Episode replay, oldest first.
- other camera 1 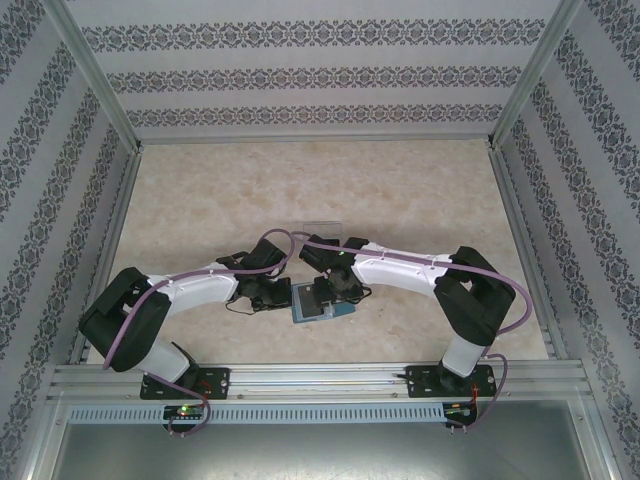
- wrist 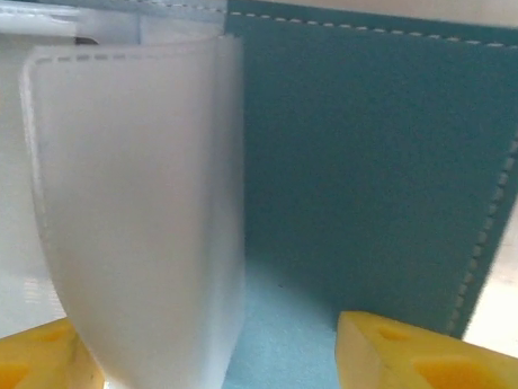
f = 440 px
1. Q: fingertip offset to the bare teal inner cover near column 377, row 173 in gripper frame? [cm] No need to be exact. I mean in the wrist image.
right: 3; up: 3; forward: 1
